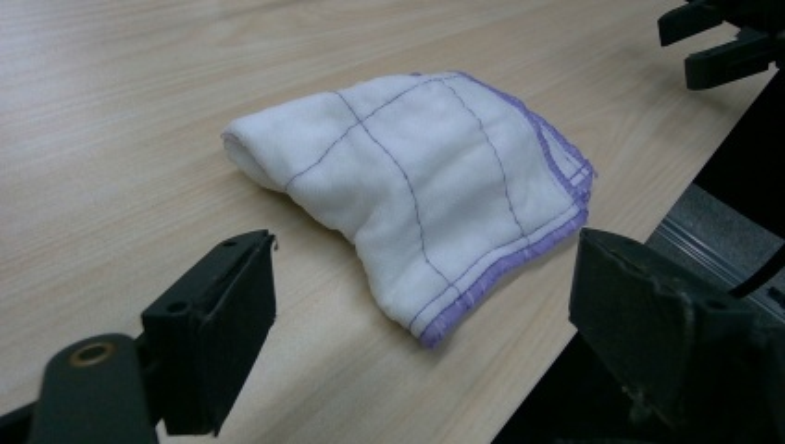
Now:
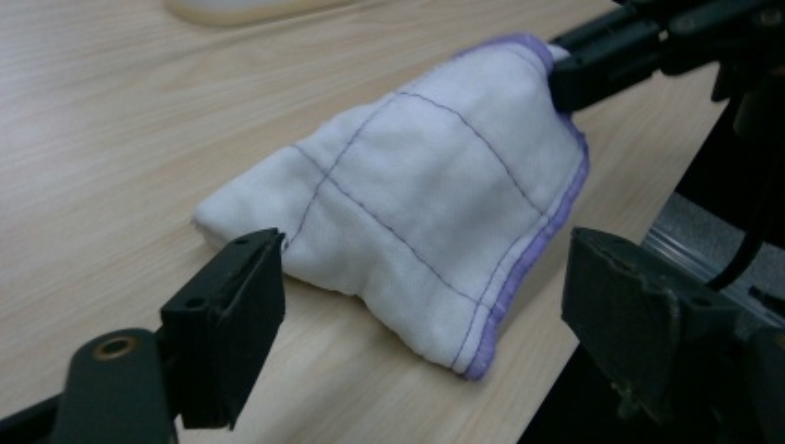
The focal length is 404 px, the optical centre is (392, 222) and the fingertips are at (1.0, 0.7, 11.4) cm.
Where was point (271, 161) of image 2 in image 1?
[312, 100]
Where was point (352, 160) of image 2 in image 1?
[388, 115]
